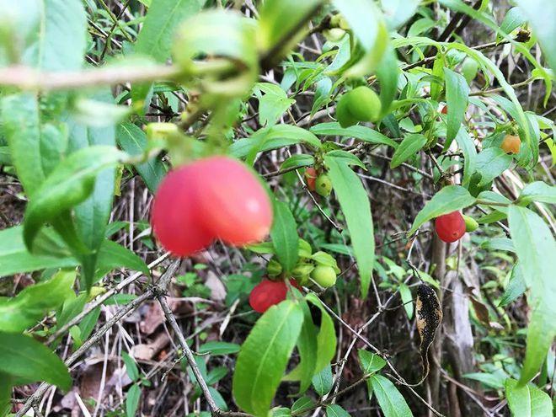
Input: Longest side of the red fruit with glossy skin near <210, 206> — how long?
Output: Approximately 1.6 cm
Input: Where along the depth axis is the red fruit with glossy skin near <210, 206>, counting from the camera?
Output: Approximately 10.8 cm
